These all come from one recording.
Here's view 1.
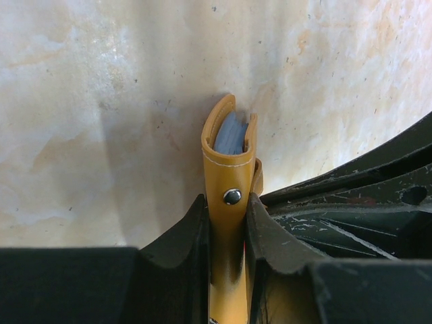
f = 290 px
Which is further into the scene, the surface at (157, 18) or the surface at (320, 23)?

The more distant is the surface at (320, 23).

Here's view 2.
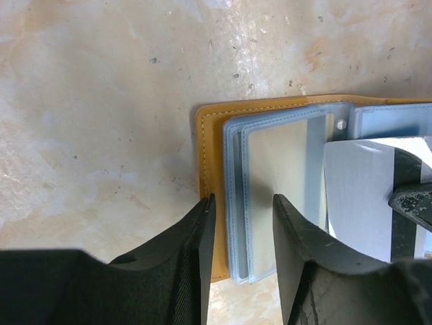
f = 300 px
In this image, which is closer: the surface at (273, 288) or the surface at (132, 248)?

The surface at (132, 248), I think.

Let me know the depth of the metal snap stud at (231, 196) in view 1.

It's roughly 104 mm from the lens.

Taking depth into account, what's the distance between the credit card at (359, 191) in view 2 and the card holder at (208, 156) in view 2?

My estimate is 88 mm.

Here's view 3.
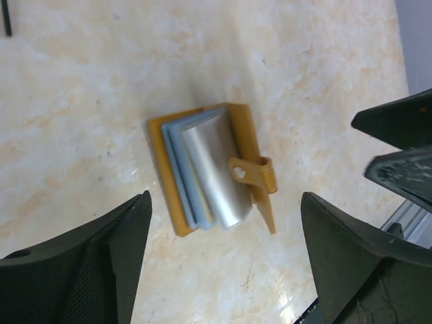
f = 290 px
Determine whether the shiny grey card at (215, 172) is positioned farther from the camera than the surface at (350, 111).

no

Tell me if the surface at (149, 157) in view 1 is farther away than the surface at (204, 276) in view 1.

yes

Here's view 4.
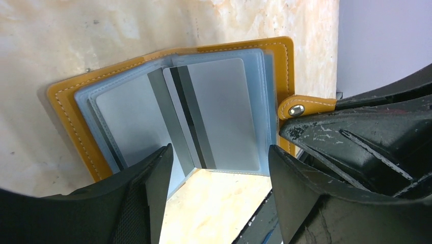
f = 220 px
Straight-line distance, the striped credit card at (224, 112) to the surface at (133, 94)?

Looks like 56 mm.

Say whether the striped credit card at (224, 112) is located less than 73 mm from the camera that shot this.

no

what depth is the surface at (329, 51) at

The camera is 493 mm from the surface at (329, 51).

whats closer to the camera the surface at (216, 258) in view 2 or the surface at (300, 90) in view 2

The surface at (300, 90) in view 2, I think.

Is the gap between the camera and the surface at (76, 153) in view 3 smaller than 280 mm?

yes

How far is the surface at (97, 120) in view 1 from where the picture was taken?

The camera is 117 mm from the surface at (97, 120) in view 1.

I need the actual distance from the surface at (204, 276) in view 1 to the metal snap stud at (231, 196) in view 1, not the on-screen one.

Around 35 mm, point to point.

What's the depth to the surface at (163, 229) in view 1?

Depth: 156 mm.

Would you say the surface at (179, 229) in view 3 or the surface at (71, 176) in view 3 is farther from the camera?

The surface at (179, 229) in view 3 is deeper.

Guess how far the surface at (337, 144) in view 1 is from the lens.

Looks like 263 mm.

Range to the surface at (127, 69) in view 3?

About 229 mm.

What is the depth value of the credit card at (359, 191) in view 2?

Roughly 159 mm from the viewpoint.

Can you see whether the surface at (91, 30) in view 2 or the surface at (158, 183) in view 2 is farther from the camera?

The surface at (158, 183) in view 2 is the farther one.

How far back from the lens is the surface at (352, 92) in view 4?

Its depth is about 638 mm.

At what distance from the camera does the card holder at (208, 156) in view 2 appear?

The camera is 142 mm from the card holder at (208, 156) in view 2.

